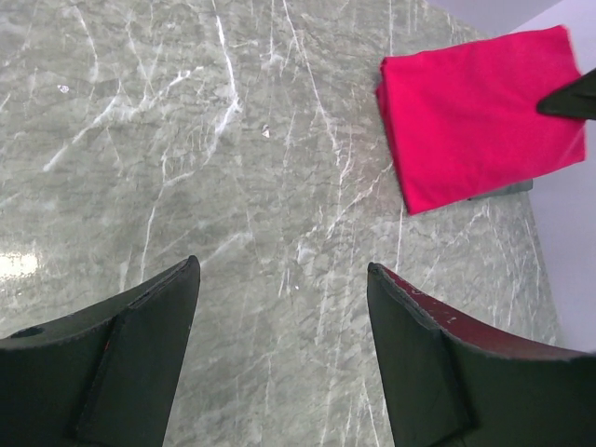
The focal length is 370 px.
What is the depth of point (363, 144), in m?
0.458
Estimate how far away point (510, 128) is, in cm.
42.7
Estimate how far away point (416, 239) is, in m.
0.484
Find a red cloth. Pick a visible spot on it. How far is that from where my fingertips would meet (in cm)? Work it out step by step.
Where the fingertips would meet: pixel (282, 269), depth ≈ 14.9 cm
Red cloth: pixel (468, 135), depth ≈ 44.7 cm
Ahead = object depth - fingertip depth = 44.7 - 14.9 = 29.8 cm
Right of the fingertips ≈ 21.8 cm
Down from the fingertips ≈ -12.9 cm
Straight-line distance = √(ahead² + right² + down²) = √(29.8² + 21.8² + (-12.9)²) = 39.1 cm
